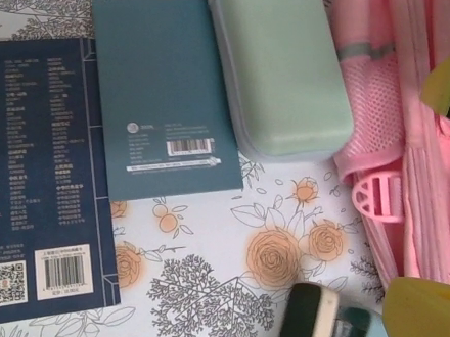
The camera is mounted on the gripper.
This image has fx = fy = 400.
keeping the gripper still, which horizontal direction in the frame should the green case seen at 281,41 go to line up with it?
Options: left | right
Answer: left
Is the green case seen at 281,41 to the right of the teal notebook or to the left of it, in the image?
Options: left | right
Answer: right
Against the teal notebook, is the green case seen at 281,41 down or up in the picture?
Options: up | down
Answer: up
